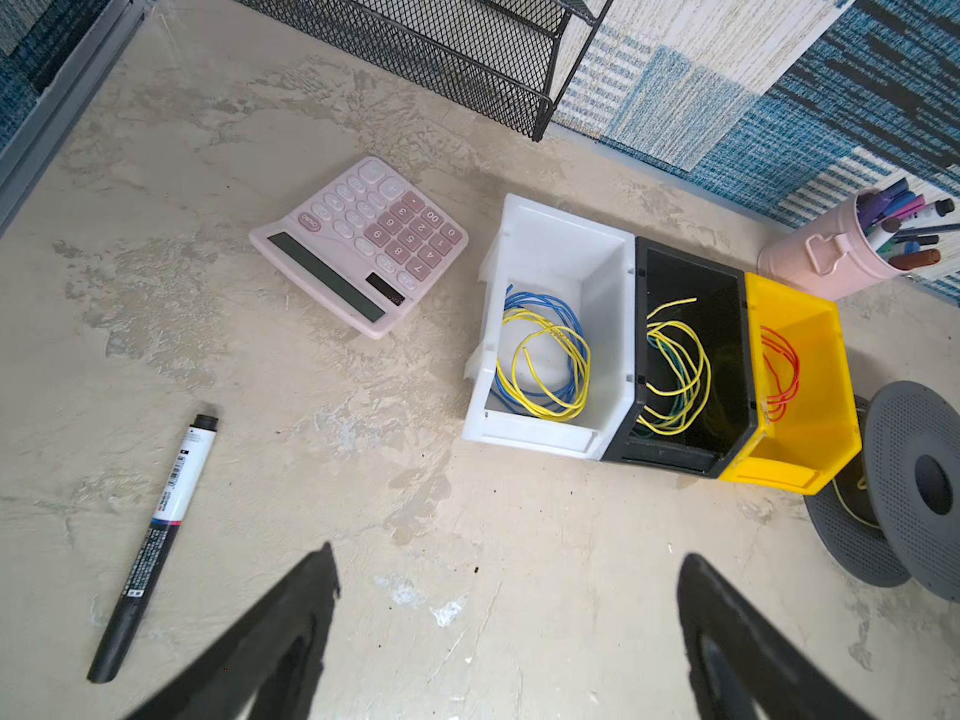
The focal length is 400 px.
breadth of the pink calculator located at (367,243) (centimetres) = 12.0
the white bin located at (555,253) real-world length (centimetres) = 18.4
more distant: the black marker located at (203,431) or the white bin located at (555,253) = white bin
